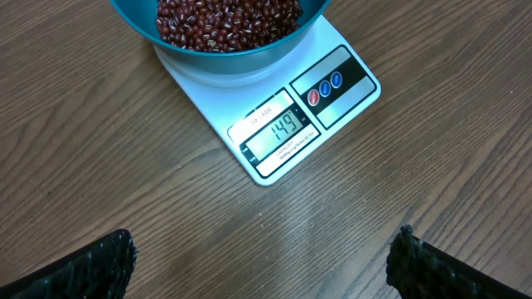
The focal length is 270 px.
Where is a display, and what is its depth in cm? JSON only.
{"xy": [276, 133], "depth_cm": 24.4}
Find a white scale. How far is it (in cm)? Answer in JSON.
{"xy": [276, 109], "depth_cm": 24.7}
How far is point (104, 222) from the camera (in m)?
0.24
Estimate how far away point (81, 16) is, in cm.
28.3
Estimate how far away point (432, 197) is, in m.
0.25
